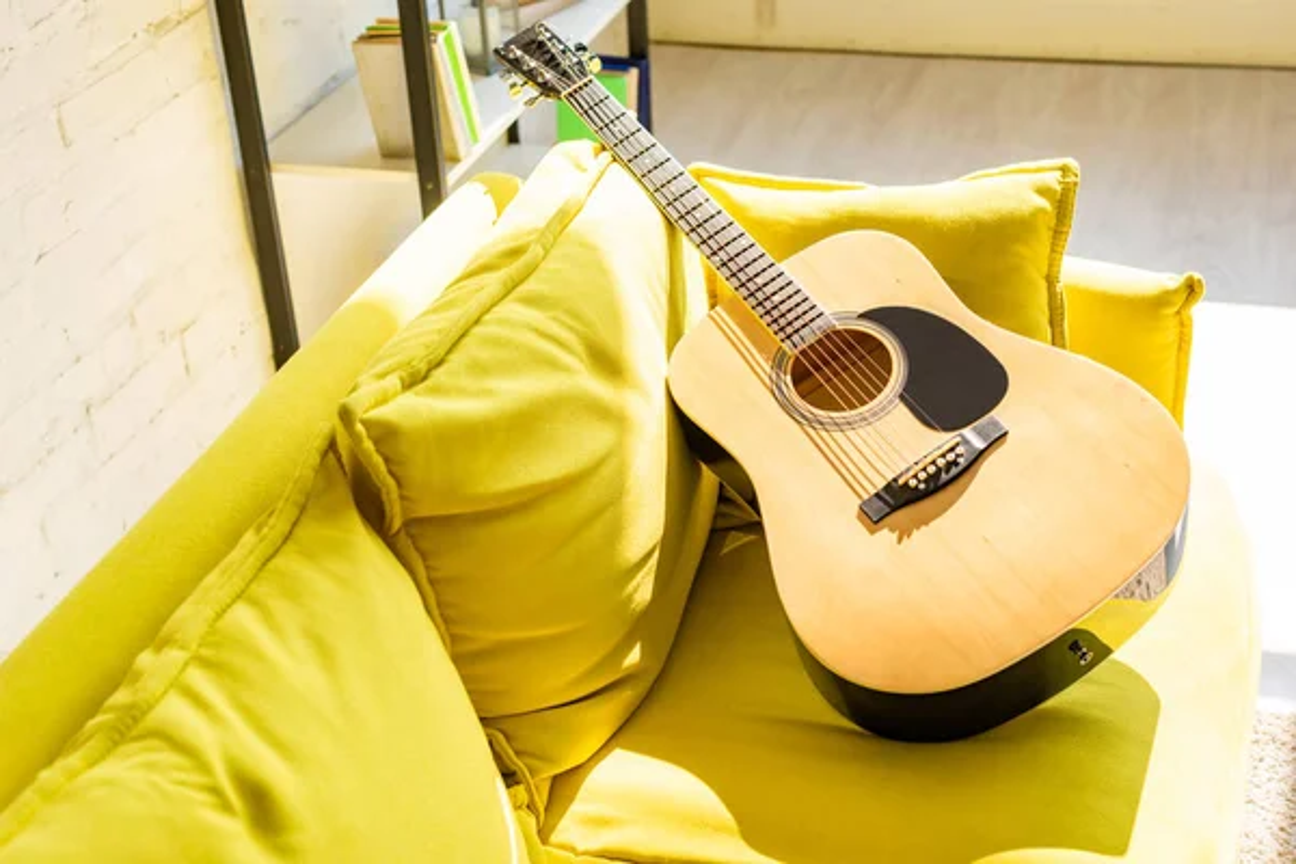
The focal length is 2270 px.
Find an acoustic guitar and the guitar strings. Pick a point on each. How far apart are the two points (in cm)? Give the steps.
Acoustic guitar: at (906, 459), depth ≈ 245.3 cm
Guitar strings: at (826, 338), depth ≈ 260.9 cm
Difference in the image plane ≈ 15.6 cm
Depth difference = 260.9 − 245.3 = 15.6 cm
Total distance = √(difference in the image plane² + depth difference²) = √(15.6² + 15.6²) = 22.1 cm
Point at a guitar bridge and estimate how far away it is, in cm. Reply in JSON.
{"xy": [934, 469], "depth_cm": 242.5}
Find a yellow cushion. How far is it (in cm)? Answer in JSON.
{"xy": [951, 795], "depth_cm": 230.7}
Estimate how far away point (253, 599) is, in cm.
206.4
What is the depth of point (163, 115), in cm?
317.8
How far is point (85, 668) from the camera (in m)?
2.072
